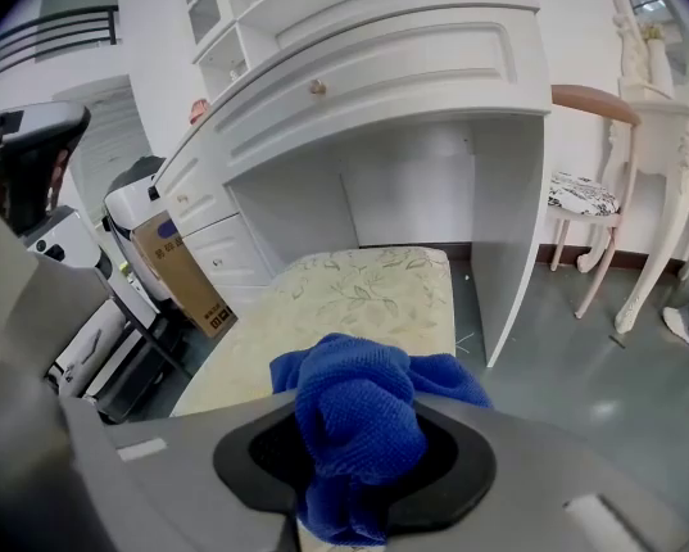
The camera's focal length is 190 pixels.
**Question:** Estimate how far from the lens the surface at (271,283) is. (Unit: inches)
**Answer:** 11 inches or so.

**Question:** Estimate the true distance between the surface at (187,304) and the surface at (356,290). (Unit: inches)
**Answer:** It's about 41 inches.

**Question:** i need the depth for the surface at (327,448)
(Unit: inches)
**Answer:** Approximately 2 inches.

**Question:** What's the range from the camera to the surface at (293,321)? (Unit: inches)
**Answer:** It's roughly 7 inches from the lens.

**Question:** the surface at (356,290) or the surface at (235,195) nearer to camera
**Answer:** The surface at (356,290).

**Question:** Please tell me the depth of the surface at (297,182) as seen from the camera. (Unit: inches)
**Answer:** Depth: 24 inches.

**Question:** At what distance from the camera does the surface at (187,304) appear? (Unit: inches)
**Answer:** Looks like 33 inches.

